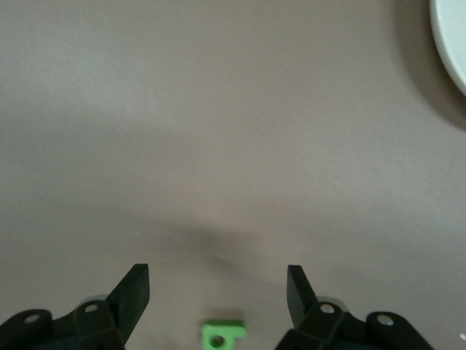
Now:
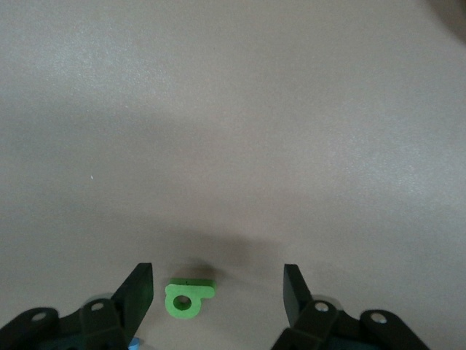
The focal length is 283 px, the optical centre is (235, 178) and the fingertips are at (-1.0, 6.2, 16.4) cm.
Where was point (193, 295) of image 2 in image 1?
[226, 334]
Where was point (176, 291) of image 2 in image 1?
[210, 331]
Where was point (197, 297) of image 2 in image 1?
[230, 337]
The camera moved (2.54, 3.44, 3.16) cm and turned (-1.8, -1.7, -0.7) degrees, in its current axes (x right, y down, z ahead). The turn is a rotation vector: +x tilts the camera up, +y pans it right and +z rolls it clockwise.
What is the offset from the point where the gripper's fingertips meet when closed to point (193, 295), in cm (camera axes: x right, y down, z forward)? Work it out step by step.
Match in image 1: (226, 334)
Lens distortion: small
Corrected for the turn = (226, 334) rotated by (1.8, 1.7, 0.7) degrees = (233, 322)
Disparity in x = 233 − 193 = 40 px
Pixels from centre = 233 − 235 = -2 px
Depth = (focal length × move right − pixels from centre × move ahead) / disparity = (283 × 2.54 − (-2) × 3.16) / 40 = (718.82 − (-6.32)) / 40 = 725.14 / 40 = 18.1 cm
Right of the camera = (x − centre x) × depth / focal length = (193 − 235) × 18.1 / 283 = -2.7 cm
Down from the camera = (y − centre y) × depth / focal length = (295 − 178) × 18.1 / 283 = 7.5 cm
Offset = (right, down, depth) − fingertips = (-2.7, 7.5, 18.1) − (-1.0, 6.2, 16.4) = (-1.7, 1.3, 1.7) cm
Is that point where the fingertips would close? no
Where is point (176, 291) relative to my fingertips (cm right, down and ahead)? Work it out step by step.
Match in image 1: (210, 331)
Lens distortion: small
Corrected for the turn = (210, 331) rotated by (1.8, 1.7, 0.7) degrees = (217, 319)
Disparity in x = 217 − 176 = 41 px
Pixels from centre = 217 − 235 = -18 px
Depth = (focal length × move right − pixels from centre × move ahead) / disparity = (283 × 2.54 − (-18) × 3.16) / 41 = (718.82 − (-56.88)) / 41 = 775.7 / 41 = 18.9 cm
Right of the camera = (x − centre x) × depth / focal length = (176 − 235) × 18.9 / 283 = -3.9 cm
Down from the camera = (y − centre y) × depth / focal length = (291 − 178) × 18.9 / 283 = 7.5 cm
Offset = (right, down, depth) − fingertips = (-3.9, 7.5, 18.9) − (-1.0, 6.2, 16.4) = (-2.9, 1.3, 2.5) cm
Is that point where the fingertips would close? no
